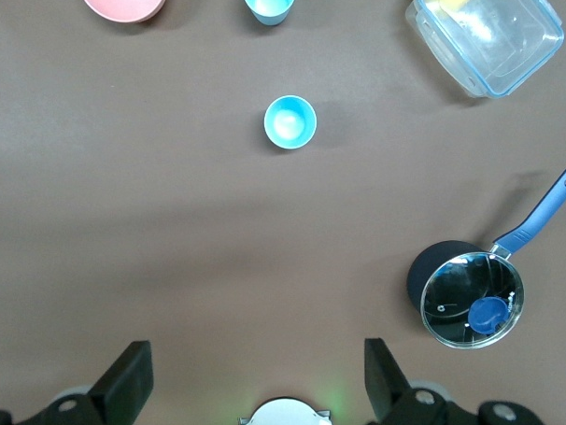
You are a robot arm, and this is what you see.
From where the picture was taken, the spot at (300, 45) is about 58.5 cm away.
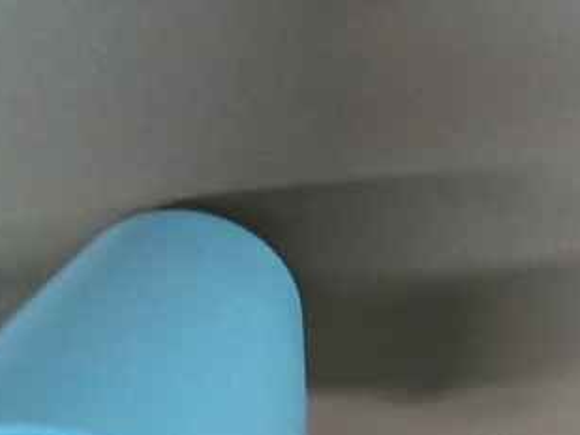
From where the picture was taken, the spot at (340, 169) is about 17.3 cm away.
